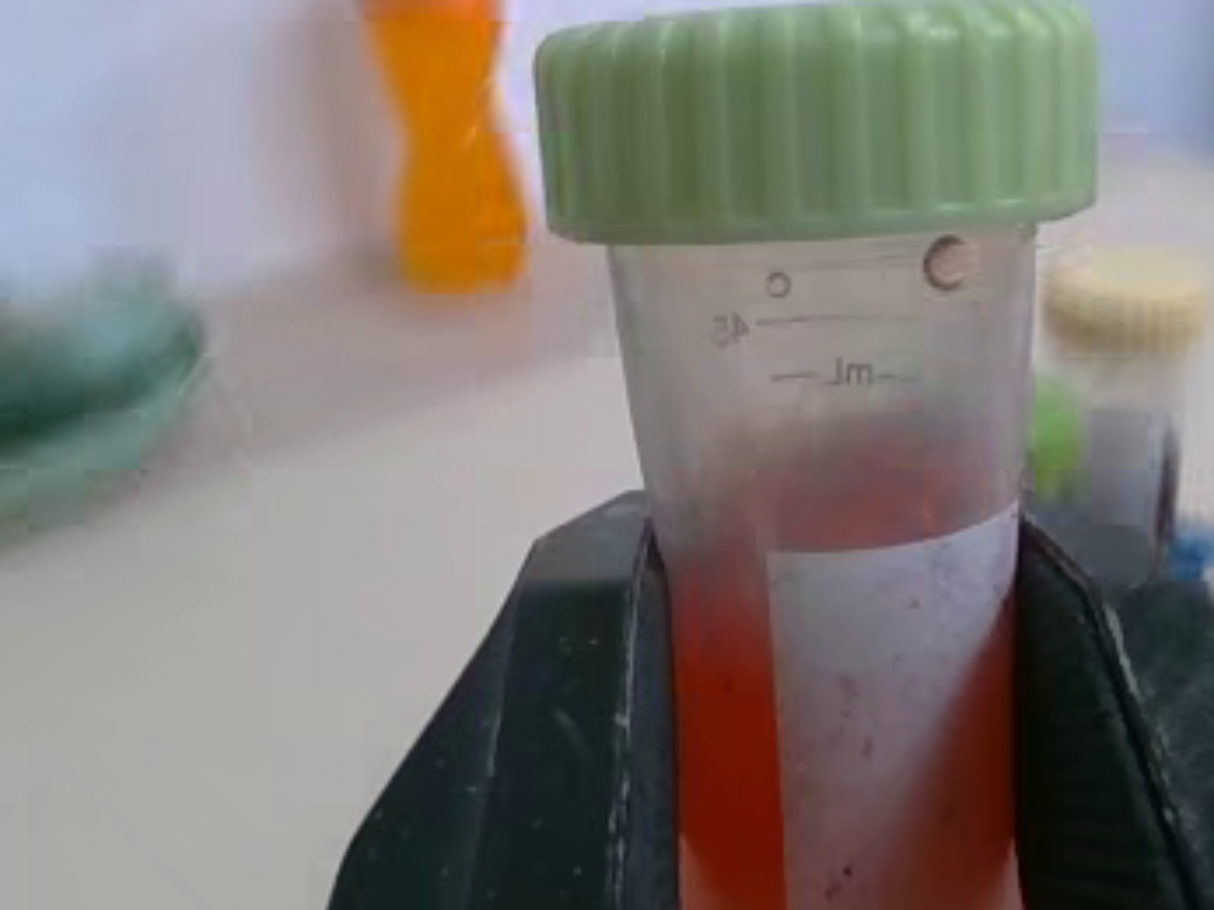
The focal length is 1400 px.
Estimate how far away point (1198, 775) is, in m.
0.065
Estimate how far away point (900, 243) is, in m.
0.077
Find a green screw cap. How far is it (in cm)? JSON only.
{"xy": [781, 124], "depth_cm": 7.3}
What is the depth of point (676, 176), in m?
0.076
